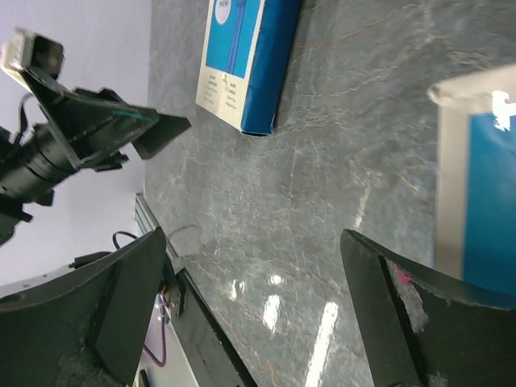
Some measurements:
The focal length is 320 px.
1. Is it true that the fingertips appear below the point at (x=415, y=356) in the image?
no
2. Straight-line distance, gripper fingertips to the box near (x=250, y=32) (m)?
0.178 metres
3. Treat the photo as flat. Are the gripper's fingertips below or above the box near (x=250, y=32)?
below
